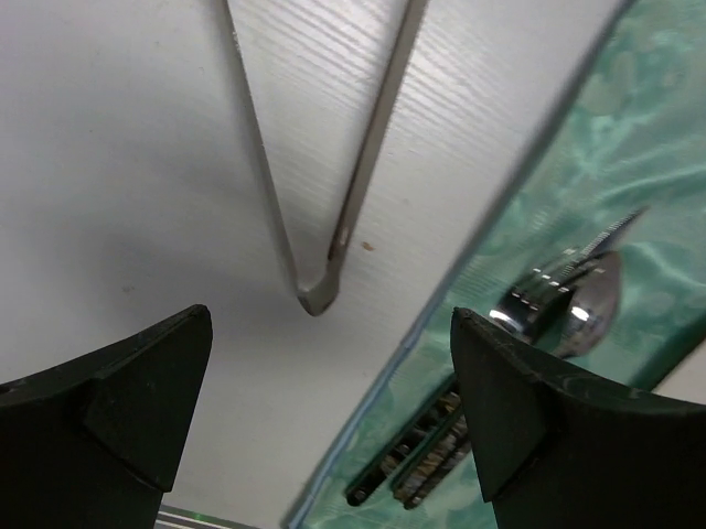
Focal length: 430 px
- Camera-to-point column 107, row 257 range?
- about 8.1 inches
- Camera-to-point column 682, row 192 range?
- about 9.2 inches
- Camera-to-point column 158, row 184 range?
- about 7.8 inches
